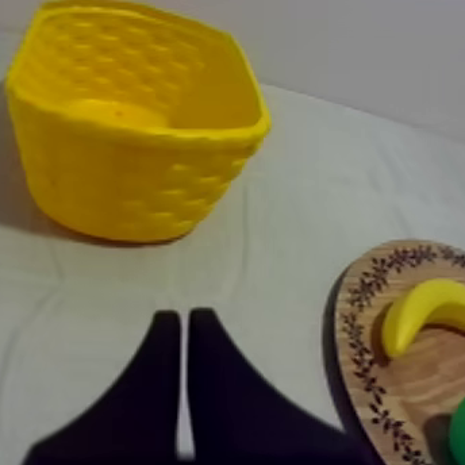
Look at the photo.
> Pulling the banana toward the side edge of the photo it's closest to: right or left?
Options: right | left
right
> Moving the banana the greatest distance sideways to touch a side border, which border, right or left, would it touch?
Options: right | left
left
